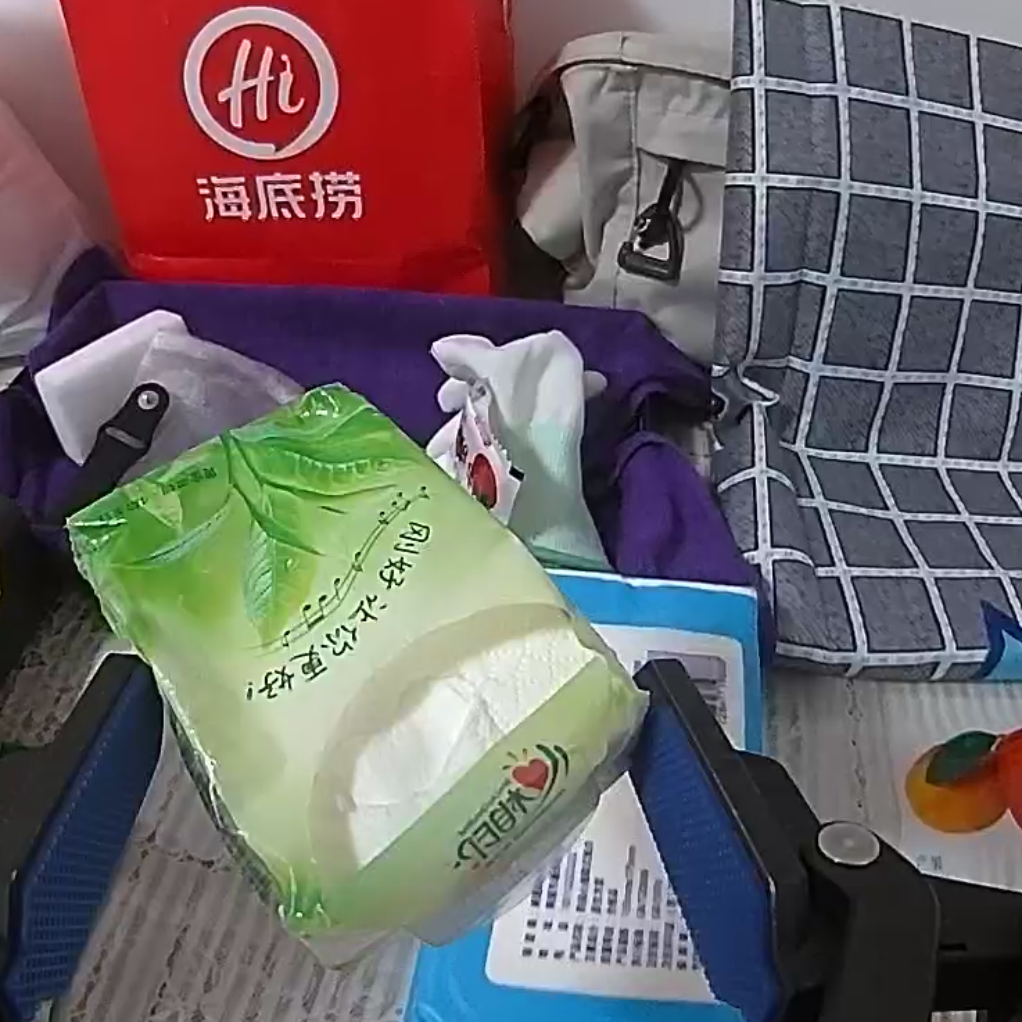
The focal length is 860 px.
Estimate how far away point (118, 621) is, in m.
0.116
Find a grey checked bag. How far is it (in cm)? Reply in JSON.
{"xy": [943, 280], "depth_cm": 33.2}
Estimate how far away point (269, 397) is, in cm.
43.3
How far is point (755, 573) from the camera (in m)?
0.301
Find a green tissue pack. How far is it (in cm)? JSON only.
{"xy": [395, 712], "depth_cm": 10.1}
